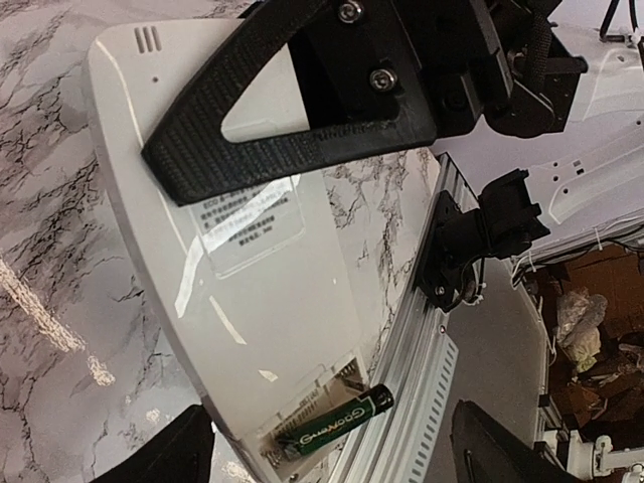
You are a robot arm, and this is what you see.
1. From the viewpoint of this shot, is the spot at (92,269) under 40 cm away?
yes
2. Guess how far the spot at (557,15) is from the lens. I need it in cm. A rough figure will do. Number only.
34
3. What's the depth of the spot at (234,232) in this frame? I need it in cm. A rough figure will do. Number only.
7
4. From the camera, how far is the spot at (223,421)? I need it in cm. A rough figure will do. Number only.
8
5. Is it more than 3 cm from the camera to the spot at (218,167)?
yes
